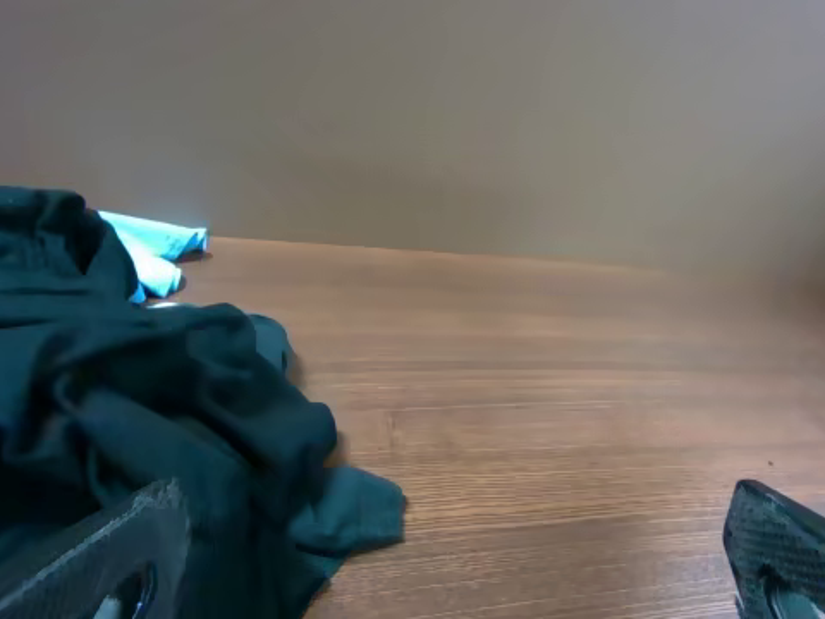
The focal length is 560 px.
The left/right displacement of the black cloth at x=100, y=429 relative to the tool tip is 12.9 centimeters left.
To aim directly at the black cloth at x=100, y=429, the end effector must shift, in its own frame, down.
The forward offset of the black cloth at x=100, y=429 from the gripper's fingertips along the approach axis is 8.8 centimeters.
